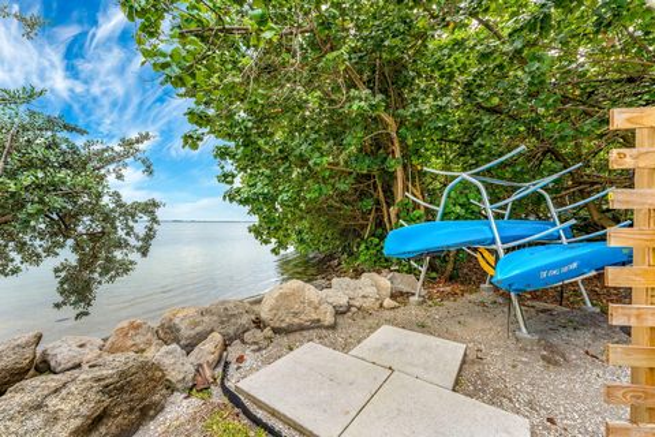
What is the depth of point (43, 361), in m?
2.158
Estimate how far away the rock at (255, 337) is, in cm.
251.0
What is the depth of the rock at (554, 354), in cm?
218.4
